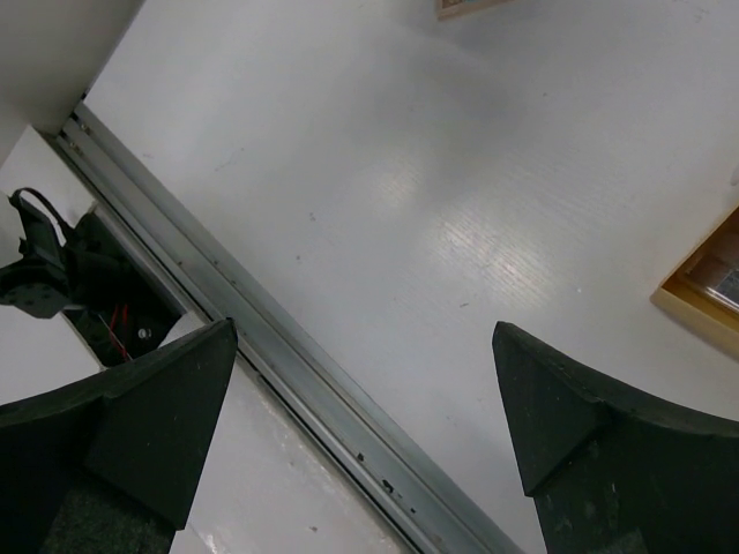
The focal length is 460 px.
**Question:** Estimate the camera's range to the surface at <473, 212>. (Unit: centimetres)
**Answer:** approx. 36.7 cm

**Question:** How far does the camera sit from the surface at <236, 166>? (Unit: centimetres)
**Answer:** approx. 47.0 cm

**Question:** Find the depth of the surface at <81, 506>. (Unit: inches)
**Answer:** approx. 2.9 in

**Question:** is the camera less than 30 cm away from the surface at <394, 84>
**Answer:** nope

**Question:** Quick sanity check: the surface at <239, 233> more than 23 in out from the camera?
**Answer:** nope

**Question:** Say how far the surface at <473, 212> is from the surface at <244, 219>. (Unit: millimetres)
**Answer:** approx. 231 mm

